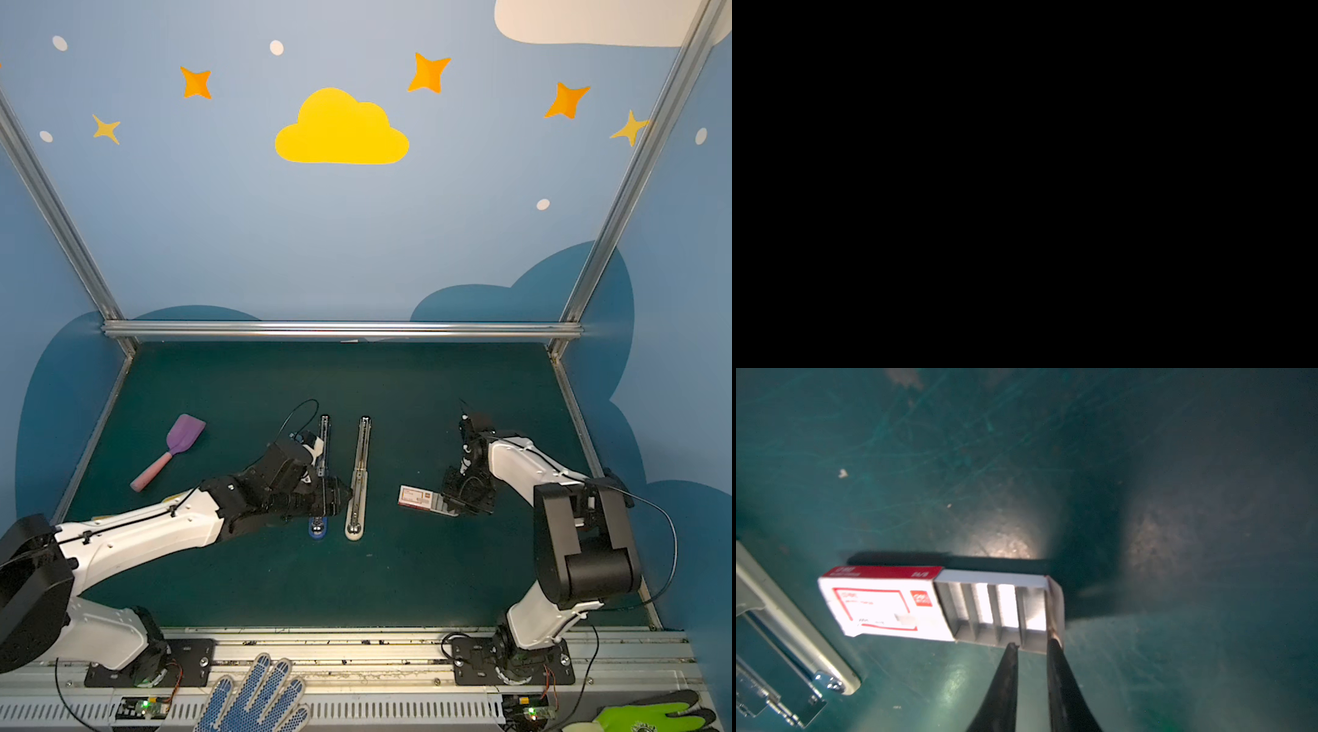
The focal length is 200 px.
Relative to the gripper, where exactly is the staples at (878, 608): left/right, above/below, ahead/behind? Use a full sentence.
In gripper coordinates, the offset from the fingertips to the staples at (878, 608) is 7.8 centimeters left, 0.8 centimeters up and 1.8 centimeters forward.
